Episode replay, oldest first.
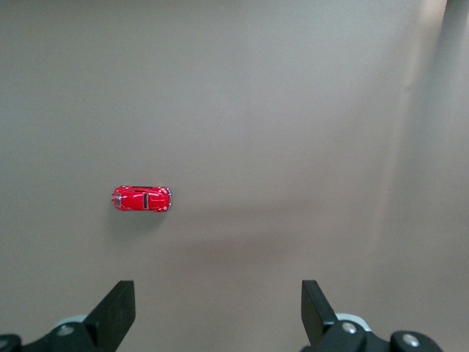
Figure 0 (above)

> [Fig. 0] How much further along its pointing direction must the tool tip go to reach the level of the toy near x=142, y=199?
34.7 centimeters or so.
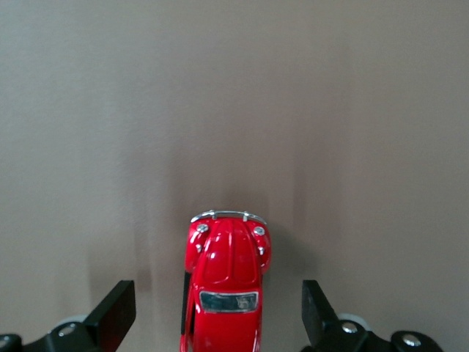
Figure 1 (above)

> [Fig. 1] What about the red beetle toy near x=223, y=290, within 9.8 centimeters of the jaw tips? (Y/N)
Y.
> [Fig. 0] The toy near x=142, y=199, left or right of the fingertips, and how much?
Just about 16.0 centimeters to the left.
